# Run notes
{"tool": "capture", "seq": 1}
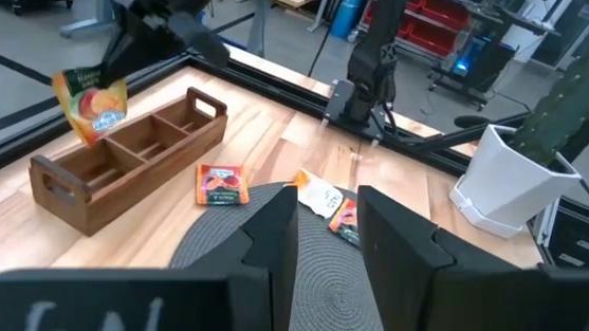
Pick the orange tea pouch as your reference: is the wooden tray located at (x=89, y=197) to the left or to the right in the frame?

Left.

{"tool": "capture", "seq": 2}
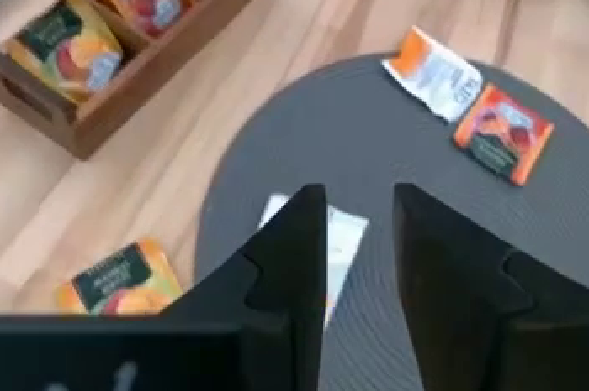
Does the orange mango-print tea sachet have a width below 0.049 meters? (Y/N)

N.

